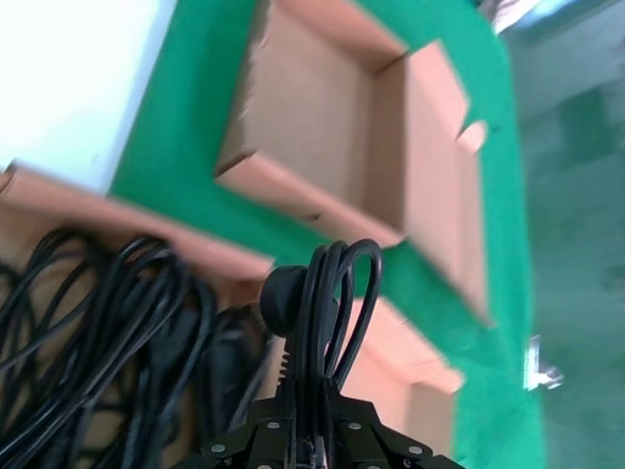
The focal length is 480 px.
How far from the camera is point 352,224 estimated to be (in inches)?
15.97

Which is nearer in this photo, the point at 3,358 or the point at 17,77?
the point at 3,358

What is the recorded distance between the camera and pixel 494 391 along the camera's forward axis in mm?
529

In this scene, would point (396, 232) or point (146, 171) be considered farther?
point (396, 232)

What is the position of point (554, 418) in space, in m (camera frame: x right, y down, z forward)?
(1.060, 0.805, 2.123)

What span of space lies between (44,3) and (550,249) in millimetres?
2518

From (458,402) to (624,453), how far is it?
2164mm

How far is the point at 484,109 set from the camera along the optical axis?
73.0cm

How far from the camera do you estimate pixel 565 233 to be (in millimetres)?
2561

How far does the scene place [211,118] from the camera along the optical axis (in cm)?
39.6

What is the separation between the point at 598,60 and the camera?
389.2 cm

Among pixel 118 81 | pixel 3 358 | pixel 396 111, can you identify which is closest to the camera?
pixel 3 358

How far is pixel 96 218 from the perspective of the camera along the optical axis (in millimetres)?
282

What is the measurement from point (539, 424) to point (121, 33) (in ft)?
1.963

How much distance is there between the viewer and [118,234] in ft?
0.983

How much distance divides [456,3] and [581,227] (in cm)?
230.7

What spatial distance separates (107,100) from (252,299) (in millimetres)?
184

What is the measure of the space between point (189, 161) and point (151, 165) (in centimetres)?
3.2

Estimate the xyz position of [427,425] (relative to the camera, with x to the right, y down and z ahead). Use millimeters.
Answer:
(104, 173, 438)

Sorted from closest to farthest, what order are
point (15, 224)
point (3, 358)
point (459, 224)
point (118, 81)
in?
point (3, 358) < point (15, 224) < point (118, 81) < point (459, 224)

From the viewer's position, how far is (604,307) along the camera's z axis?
2.504 metres

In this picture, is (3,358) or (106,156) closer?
(3,358)

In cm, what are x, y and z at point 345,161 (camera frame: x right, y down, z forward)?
(3.3, -7.5, 48.7)
